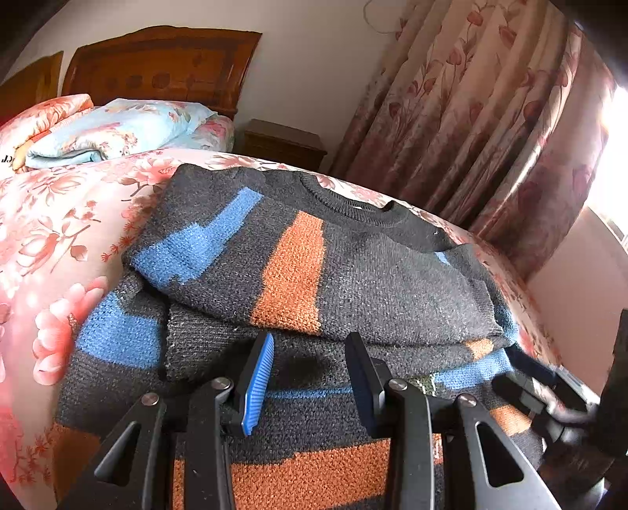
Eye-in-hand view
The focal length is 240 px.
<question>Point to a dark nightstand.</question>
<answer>x=283, y=143</answer>
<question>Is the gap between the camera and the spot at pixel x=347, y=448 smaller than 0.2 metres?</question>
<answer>yes</answer>
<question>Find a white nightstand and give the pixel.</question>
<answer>There isn't a white nightstand in this view.</answer>
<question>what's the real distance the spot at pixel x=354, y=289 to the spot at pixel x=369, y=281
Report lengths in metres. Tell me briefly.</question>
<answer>Straight-line distance, the spot at pixel x=354, y=289 to the spot at pixel x=369, y=281: 0.02 metres.</answer>
